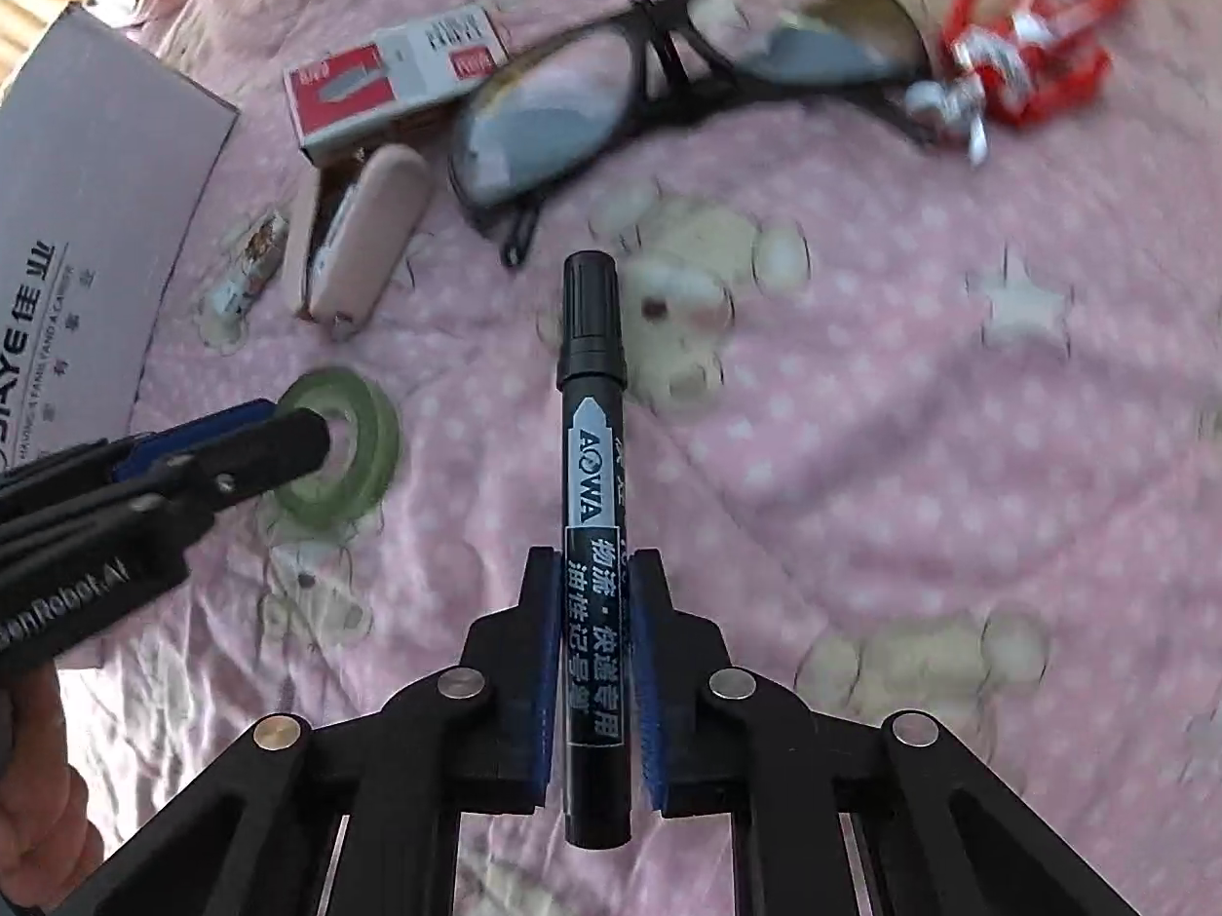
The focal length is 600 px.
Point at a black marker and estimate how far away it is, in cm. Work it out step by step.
Location: (591, 369)
Endpoints: (563, 550), (624, 550)
Size in the image = 624 − 563 = 61 px
True size ≈ 1.2 cm
Depth = focal length × true size / size in the image = 600 × 1.2 / 61 = 11.8 cm
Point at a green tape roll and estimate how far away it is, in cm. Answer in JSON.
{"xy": [342, 493], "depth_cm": 16.8}
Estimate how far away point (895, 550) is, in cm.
11.3
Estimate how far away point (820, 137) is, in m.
0.136
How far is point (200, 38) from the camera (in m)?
0.282
